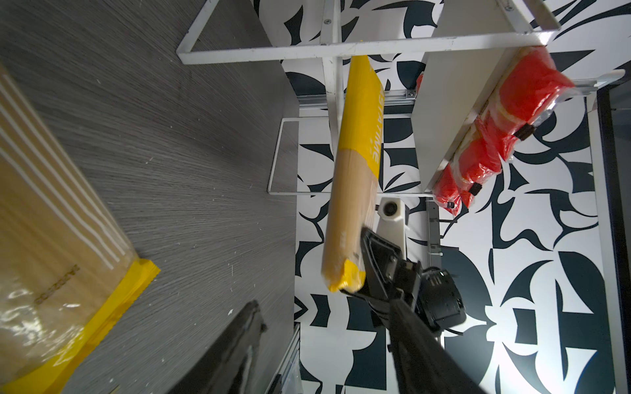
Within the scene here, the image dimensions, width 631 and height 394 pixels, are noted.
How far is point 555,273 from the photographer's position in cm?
67.0

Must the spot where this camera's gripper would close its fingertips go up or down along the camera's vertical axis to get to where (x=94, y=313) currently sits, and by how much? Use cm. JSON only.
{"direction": "down", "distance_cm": 2.2}

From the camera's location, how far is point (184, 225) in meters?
0.242

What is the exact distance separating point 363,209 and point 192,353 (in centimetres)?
25.1

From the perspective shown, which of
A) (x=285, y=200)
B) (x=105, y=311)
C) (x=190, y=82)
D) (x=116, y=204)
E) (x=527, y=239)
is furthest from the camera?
(x=527, y=239)

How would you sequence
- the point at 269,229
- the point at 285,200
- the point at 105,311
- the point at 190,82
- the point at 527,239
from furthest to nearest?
1. the point at 527,239
2. the point at 285,200
3. the point at 269,229
4. the point at 190,82
5. the point at 105,311

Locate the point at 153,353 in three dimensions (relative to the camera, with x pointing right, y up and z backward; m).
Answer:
(-0.158, -0.144, -0.205)

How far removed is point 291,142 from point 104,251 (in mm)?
554

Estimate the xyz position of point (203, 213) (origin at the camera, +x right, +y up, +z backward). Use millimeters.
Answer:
(-149, -29, -272)

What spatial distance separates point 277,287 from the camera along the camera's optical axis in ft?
1.788

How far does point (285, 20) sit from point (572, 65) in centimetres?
79.5

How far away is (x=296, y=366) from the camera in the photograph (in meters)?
0.701

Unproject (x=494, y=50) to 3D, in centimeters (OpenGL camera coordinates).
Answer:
(17.2, 13.0, -22.2)

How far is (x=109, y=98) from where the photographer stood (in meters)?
0.167

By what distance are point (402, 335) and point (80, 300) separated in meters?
0.180

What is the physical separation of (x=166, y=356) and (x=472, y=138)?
1.344ft

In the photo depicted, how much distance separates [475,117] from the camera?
0.271 m

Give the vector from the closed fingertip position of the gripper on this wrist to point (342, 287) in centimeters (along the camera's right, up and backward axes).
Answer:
(1.8, -3.3, -10.5)

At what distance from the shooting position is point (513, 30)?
19.4 cm

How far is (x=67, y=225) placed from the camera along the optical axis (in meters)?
0.127

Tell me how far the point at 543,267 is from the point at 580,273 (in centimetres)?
10.1

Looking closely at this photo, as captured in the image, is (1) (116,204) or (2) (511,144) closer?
(1) (116,204)

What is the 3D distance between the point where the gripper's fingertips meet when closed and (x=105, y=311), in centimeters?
15.4

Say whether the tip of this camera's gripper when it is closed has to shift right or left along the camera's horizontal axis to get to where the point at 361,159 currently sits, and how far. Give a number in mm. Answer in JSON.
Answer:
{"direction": "right", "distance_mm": 40}

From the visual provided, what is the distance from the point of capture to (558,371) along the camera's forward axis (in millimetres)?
644

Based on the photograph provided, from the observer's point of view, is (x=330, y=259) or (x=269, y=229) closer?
(x=330, y=259)

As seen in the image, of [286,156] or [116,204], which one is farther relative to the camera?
[286,156]
